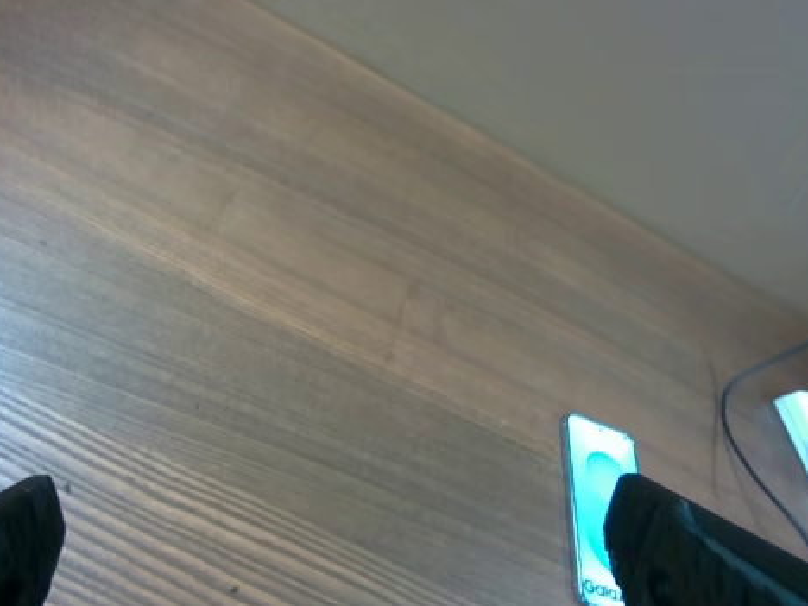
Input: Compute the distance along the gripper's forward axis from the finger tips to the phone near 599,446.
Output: 11.2in
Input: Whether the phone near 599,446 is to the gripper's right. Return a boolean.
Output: true
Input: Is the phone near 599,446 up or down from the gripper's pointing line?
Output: down
